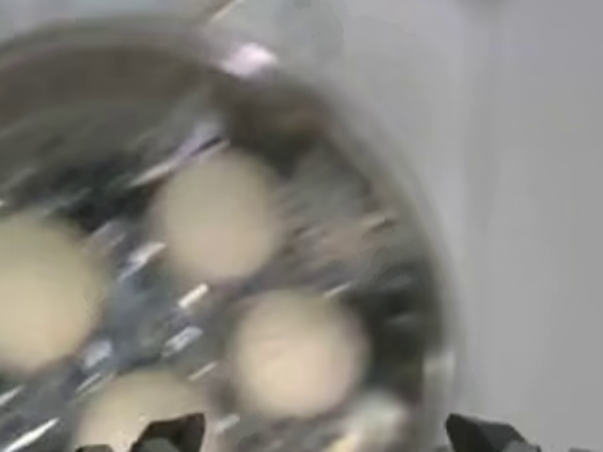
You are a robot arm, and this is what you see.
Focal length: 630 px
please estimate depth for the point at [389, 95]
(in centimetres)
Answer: 64.5 cm
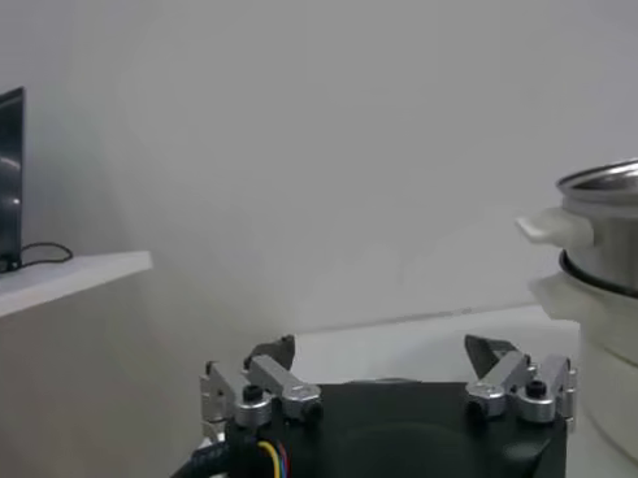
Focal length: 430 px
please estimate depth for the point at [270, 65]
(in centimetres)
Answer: 67.6 cm
